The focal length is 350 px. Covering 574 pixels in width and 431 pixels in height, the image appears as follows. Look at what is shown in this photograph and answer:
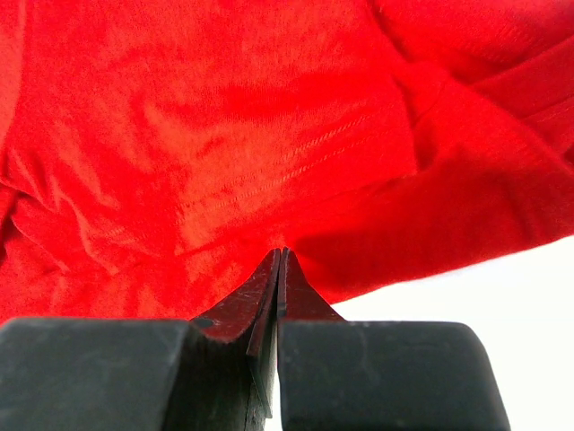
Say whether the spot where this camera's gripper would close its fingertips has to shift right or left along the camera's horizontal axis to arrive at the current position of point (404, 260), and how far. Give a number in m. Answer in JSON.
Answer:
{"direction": "right", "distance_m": 0.050}

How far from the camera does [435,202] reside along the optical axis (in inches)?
5.38

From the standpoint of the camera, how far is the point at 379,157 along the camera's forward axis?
5.28 inches

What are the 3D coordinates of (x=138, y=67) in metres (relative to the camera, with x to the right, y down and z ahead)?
(-0.068, -0.063, 0.152)

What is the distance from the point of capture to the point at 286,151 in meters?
0.14

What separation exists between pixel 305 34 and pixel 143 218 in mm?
110

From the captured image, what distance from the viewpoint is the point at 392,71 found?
0.415 ft

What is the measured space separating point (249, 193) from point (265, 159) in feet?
0.05

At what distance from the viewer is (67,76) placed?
0.531 feet

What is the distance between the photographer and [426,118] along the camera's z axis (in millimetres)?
127

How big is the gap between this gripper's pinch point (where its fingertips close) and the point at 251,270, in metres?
0.02

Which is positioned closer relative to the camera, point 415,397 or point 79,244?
point 415,397

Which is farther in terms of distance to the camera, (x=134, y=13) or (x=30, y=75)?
(x=30, y=75)

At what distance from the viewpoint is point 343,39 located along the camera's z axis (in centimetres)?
12.7

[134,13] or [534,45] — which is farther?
[134,13]

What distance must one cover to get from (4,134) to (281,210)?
5.92 inches

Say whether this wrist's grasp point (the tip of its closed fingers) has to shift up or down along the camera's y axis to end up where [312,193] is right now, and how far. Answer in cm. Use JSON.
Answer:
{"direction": "up", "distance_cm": 2.7}

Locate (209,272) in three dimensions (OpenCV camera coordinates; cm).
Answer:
(-4.1, 2.9, 17.2)

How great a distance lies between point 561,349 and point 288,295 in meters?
0.13

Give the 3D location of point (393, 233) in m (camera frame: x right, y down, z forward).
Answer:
(0.040, 0.008, 0.144)

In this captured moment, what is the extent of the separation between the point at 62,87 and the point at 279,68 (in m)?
0.11

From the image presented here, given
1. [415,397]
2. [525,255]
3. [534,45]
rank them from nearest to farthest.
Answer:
[415,397], [534,45], [525,255]

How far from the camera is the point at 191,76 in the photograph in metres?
0.15

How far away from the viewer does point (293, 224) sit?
0.15 m

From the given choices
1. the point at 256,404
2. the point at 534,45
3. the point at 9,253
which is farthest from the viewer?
the point at 9,253

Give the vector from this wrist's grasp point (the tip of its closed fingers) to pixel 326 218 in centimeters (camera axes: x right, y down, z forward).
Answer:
(1.9, -1.6, 0.1)

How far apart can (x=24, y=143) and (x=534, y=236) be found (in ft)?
0.77
